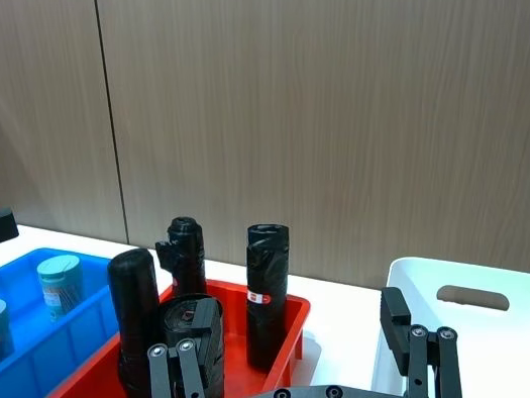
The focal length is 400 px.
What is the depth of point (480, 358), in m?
0.464
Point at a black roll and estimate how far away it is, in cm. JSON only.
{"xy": [267, 253], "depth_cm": 41.7}
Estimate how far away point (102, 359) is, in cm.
37.7
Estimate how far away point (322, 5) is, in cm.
51.9
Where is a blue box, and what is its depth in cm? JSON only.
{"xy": [51, 349], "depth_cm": 41.2}
